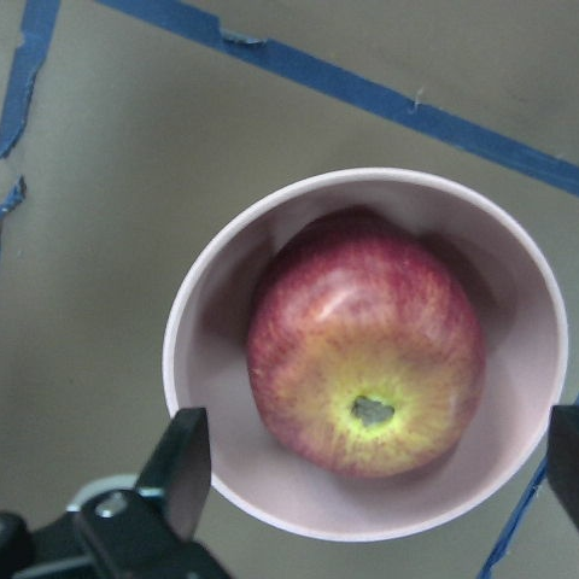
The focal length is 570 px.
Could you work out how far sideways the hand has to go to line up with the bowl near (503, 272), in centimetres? right: 4.2 cm
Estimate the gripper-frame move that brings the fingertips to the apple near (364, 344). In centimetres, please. left: 0.4 cm, up: 2.6 cm, back: 0.9 cm
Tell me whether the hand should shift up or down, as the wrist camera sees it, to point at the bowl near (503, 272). up
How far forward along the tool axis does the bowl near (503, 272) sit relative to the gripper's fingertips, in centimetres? approximately 3.3 cm
